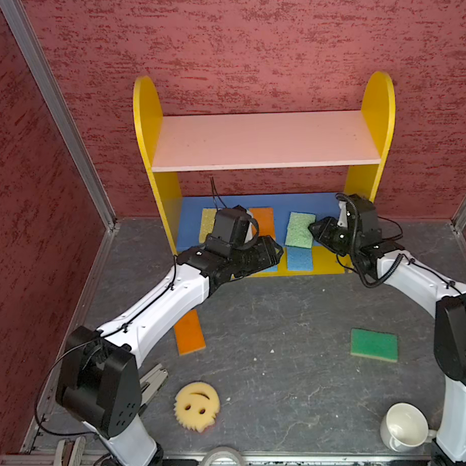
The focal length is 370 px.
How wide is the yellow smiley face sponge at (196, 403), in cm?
9.9
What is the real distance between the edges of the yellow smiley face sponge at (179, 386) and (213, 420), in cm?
11.0
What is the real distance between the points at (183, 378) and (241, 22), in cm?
82.9
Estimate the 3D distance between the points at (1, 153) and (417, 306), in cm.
88.3
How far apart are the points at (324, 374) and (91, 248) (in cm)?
82.1
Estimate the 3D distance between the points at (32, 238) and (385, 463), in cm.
95.1
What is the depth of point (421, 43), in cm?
83.8
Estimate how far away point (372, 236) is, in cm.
77.2
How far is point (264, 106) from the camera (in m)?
0.950
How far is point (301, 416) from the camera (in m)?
0.838
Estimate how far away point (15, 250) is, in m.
0.808
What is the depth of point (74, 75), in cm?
90.3
